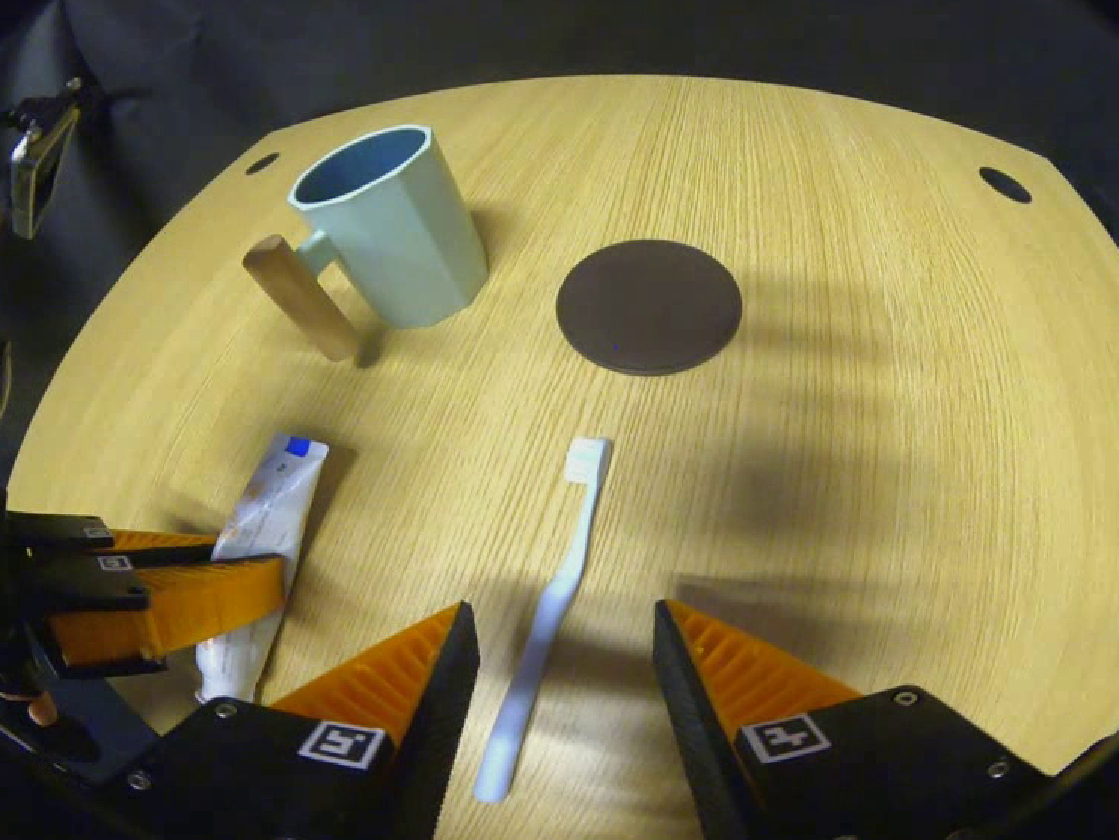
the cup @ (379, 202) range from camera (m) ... 0.172
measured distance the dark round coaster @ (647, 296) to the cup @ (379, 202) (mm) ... 129
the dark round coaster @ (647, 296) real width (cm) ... 8.6
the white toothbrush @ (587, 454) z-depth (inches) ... 7.1
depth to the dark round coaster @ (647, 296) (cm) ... 21.8
